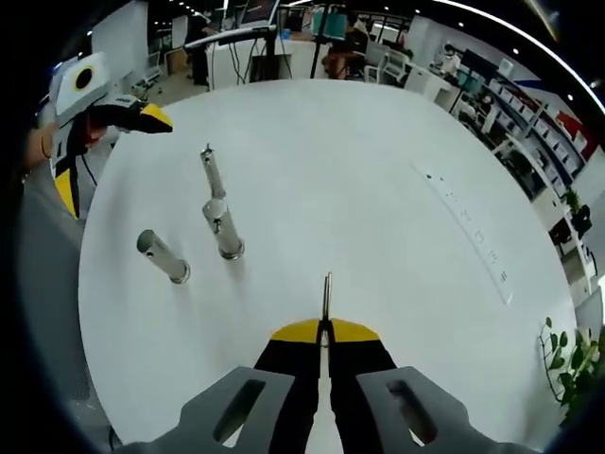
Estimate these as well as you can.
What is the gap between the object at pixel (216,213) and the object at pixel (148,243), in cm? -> 3.7
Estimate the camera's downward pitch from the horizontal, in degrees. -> 57
